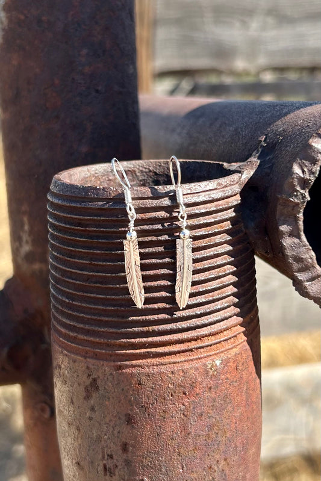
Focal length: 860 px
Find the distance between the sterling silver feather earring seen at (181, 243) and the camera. 0.238m
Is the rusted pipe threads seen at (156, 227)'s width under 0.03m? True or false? False
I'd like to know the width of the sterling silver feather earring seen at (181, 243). 0.004m
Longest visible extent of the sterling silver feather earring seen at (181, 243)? 0.042m
